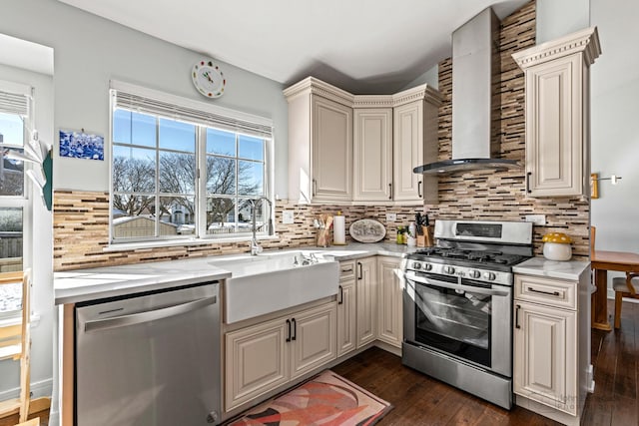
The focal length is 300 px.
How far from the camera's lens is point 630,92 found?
13.7 feet

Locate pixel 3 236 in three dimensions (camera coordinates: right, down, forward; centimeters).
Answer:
(-206, 16, 197)

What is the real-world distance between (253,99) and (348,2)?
3.48 feet

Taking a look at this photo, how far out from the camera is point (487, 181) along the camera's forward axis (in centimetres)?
271

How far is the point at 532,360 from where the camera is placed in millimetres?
1895

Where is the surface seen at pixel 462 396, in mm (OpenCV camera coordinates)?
(994, 1274, 2094)

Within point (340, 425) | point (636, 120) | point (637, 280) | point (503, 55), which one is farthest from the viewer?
point (636, 120)

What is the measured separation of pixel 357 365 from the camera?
250 centimetres

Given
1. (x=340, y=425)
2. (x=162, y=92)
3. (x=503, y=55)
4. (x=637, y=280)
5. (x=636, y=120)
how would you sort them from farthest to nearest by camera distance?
(x=636, y=120) → (x=637, y=280) → (x=503, y=55) → (x=162, y=92) → (x=340, y=425)

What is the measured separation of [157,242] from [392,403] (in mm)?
1960

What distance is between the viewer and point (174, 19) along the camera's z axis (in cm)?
200

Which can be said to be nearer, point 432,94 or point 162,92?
point 162,92

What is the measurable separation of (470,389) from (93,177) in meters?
2.86

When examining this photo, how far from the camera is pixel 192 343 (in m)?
1.63

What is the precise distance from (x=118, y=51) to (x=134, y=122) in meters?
0.44

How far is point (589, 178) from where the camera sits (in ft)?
7.00

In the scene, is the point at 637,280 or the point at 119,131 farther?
the point at 637,280

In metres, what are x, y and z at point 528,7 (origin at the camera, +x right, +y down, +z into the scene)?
(1.72, -1.70, 2.49)

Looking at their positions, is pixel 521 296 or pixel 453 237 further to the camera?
pixel 453 237

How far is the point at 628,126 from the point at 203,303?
5794mm

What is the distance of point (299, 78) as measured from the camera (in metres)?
2.87

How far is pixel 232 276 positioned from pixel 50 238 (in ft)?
4.42

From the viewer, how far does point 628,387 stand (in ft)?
7.07
